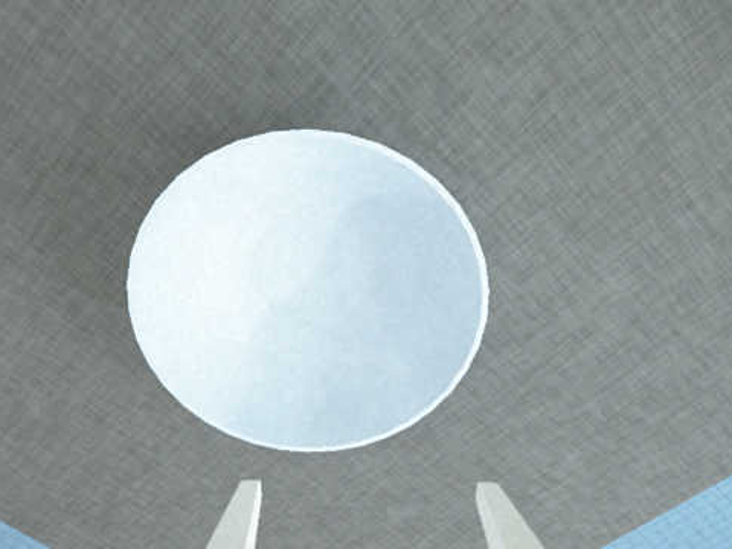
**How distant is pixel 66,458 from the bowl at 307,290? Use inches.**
~9.4 inches

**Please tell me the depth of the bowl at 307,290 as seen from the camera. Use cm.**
Depth: 29.7 centimetres.

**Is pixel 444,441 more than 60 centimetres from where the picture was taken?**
No

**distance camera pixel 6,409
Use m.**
Roughly 0.323 metres from the viewpoint.

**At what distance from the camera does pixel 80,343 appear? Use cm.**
Estimated at 30.6 centimetres.

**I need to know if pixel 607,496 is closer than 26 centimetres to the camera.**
No

